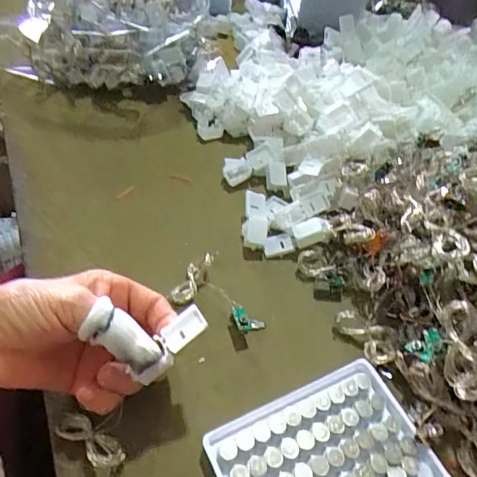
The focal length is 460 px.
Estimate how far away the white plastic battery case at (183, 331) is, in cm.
28.3
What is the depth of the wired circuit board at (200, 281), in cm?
35.6
